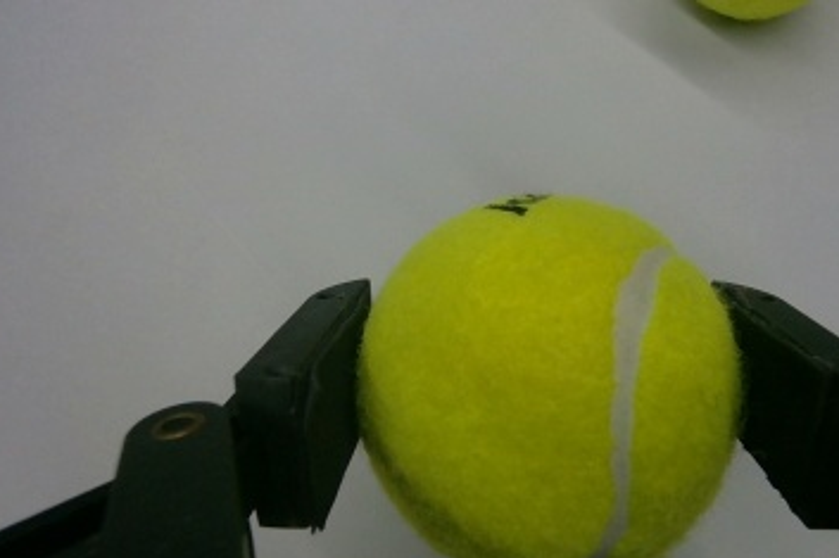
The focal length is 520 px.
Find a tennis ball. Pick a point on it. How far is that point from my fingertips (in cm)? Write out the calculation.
Where the fingertips would meet: at (536, 323), depth ≈ 11.2 cm
Tennis ball: at (547, 385), depth ≈ 6.5 cm
Ahead = object depth - fingertip depth = 6.5 - 11.2 = -4.7 cm
Right of the fingertips ≈ -0.2 cm
Down from the fingertips ≈ 0.4 cm
Straight-line distance = sqrt(ahead^2 + right^2 + down^2) = sqrt((-4.7)^2 + (-0.2)^2 + 0.4^2) = 4.7 cm
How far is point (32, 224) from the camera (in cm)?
16.7
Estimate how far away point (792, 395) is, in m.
0.075
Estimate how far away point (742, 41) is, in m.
0.198
